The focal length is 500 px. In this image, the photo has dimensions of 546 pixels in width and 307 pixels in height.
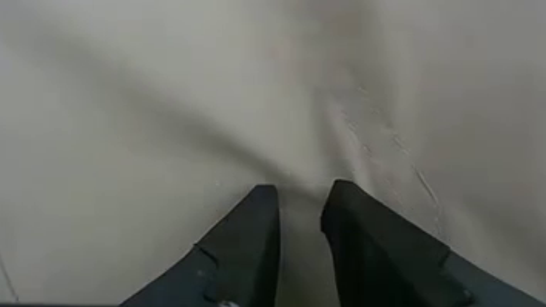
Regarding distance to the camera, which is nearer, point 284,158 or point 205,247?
point 205,247

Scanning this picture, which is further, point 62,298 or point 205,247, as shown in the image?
point 62,298

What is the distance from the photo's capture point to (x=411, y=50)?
4.50 inches

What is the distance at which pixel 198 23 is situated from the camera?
0.114 meters

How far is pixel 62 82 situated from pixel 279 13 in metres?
0.053

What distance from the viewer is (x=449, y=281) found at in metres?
0.067

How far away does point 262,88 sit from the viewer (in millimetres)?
113

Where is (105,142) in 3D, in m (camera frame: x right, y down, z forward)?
(-0.038, -0.003, 0.112)

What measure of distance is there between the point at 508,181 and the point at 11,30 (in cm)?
11.7

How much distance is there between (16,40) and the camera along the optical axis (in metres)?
0.112

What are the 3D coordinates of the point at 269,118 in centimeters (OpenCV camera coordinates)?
(-0.1, -0.8, 11.2)

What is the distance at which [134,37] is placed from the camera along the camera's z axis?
0.111 m

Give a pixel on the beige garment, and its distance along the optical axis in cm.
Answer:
(304,165), 11.2 cm

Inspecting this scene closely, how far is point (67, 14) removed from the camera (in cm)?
11.1

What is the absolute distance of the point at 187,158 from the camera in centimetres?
11.3

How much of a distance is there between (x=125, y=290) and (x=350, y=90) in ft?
0.220
